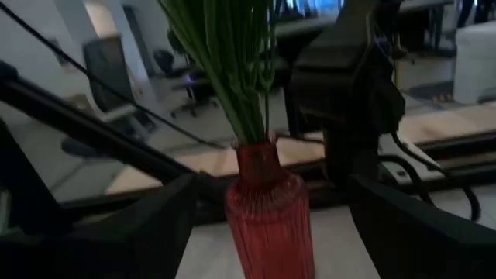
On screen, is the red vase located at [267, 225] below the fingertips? Yes.
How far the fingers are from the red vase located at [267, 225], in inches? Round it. 2 inches.
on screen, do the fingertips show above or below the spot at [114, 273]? Above.
